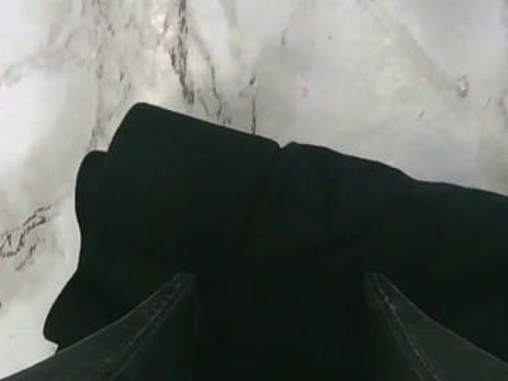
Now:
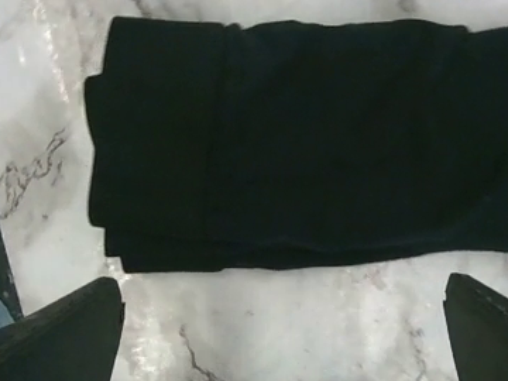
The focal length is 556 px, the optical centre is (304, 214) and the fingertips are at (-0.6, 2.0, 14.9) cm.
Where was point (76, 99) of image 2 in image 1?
[74, 176]
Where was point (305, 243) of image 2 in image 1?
out of view
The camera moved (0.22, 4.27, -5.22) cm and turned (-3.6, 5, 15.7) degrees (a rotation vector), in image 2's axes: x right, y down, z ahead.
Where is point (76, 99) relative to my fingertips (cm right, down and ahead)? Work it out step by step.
Same point in image 1: (74, 176)
Lens distortion: small
Corrected for the turn = (74, 176) rotated by (3.6, -5, -15.7) degrees = (8, 212)
Disparity in y = 212 − 99 = 113 px
Pixels from centre = 212 − 214 = -2 px
Depth = (focal length × move down − pixels from centre × move ahead) / disparity = (556 × 4.27 − (-2) × (-5.22)) / 113 = (2374.12 − 10.44) / 113 = 2363.68 / 113 = 20.9 cm
Right of the camera = (x − centre x) × depth / focal length = (76 − 304) × 20.9 / 556 = -8.6 cm
Down from the camera = (y − centre y) × depth / focal length = (99 − 214) × 20.9 / 556 = -4.3 cm
Offset = (right, down, depth) − fingertips = (-8.6, -4.3, 20.9) − (-0.6, 2.0, 14.9) = (-8.0, -6.3, 6.0) cm
Between the fingers? no
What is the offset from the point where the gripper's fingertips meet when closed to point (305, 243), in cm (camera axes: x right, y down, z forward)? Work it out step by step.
Same point in image 1: out of view, so can't triangulate
Depth by eye ≈ 19.8 cm
Right of the camera = (x − centre x) × depth / focal length = (305 − 304) × 19.8 / 556 = 0.0 cm
Down from the camera = (y − centre y) × depth / focal length = (243 − 214) × 19.8 / 556 = 1.0 cm
Offset = (right, down, depth) − fingertips = (0.0, 1.0, 19.8) − (-0.6, 2.0, 14.9) = (0.6, -1.0, 4.9) cm
Between the fingers? no
